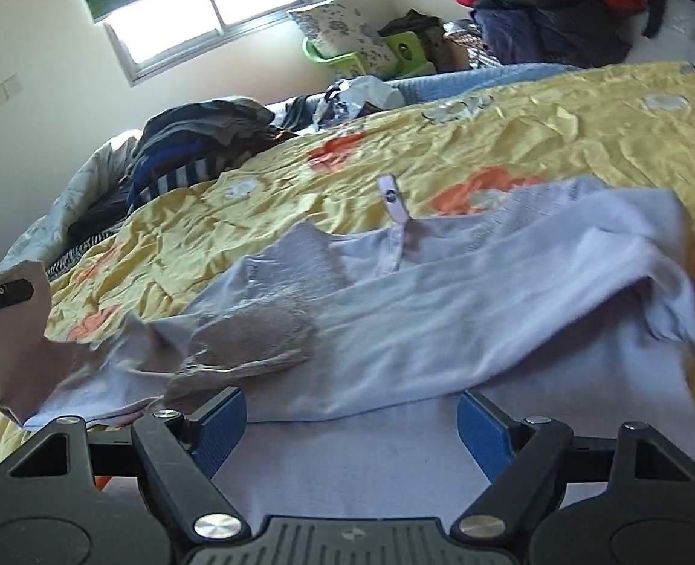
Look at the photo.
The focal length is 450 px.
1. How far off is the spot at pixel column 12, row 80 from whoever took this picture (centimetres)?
150.1 cm.
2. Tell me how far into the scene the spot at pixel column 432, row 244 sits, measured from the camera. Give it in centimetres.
30.8 cm.
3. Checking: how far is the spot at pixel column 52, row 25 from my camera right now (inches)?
60.2 in.
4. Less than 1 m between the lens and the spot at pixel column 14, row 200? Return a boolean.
False
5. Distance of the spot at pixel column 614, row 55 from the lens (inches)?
45.8 in.
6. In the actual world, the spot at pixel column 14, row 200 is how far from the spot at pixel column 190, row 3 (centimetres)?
132.0 cm.
